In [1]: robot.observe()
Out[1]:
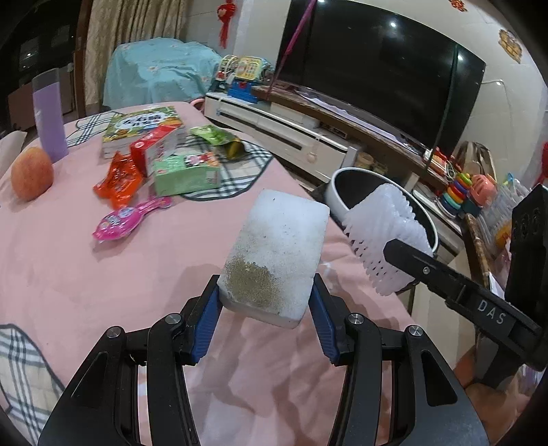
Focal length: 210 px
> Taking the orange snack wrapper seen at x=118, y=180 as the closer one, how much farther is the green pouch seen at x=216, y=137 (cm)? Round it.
12 cm
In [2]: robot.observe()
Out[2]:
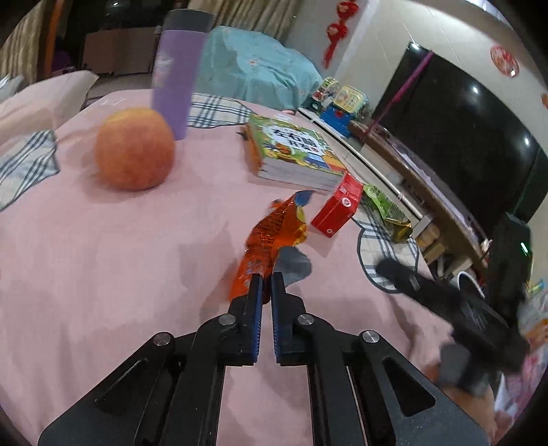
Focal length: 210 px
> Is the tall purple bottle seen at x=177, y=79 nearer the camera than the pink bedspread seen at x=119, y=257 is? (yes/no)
no
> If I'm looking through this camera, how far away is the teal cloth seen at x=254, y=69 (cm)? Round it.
120 cm
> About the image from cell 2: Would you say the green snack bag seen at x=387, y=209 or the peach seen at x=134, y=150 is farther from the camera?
the green snack bag
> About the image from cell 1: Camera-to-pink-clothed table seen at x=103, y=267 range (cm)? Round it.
16 cm
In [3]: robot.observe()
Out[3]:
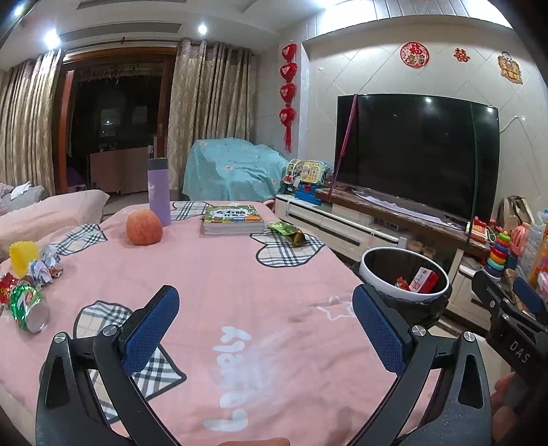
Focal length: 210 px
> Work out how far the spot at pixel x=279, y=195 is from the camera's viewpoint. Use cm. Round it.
189 cm
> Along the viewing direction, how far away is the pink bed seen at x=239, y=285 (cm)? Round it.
34 cm
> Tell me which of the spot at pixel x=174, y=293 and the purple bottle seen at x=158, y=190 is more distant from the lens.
the purple bottle seen at x=158, y=190
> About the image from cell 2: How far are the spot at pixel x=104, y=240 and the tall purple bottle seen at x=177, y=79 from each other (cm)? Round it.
21 cm
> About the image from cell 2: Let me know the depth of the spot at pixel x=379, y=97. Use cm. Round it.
119 cm
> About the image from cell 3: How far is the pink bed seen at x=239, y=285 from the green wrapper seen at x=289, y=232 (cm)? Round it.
22 cm
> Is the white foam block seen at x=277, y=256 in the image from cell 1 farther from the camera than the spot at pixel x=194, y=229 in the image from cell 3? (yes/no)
no
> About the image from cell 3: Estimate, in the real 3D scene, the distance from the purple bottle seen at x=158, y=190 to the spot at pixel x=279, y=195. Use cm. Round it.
144 cm
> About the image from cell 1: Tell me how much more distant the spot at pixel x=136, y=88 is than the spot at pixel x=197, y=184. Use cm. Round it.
86 cm
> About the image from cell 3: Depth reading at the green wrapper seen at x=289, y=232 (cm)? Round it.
52 cm
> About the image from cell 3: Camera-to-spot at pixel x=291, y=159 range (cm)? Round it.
189 cm
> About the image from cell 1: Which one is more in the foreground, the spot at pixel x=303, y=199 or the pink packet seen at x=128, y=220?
the spot at pixel x=303, y=199
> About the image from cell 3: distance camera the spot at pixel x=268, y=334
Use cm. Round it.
24 cm
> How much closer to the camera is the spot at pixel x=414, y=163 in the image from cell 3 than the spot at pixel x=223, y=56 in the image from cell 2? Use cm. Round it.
25 cm
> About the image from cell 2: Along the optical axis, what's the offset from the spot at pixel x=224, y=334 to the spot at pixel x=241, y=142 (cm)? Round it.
26 cm
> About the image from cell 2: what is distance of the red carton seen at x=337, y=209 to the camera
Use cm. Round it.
21 cm
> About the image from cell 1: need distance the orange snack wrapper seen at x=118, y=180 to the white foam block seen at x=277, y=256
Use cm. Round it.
23 cm
